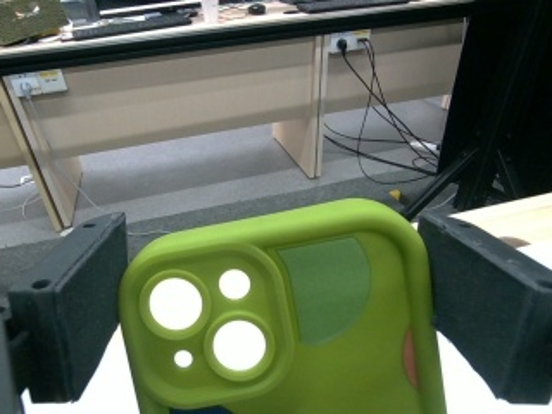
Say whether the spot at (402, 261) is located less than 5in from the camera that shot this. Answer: yes
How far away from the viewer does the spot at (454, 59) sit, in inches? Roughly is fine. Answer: That's 69in.
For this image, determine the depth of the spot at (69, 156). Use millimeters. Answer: Approximately 1496mm.
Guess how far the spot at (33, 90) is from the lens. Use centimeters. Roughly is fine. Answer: About 127cm from the camera.
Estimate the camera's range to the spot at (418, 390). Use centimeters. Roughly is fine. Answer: That's 9cm.
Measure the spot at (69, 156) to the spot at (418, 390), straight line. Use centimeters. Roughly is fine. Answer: Somewhere around 169cm.
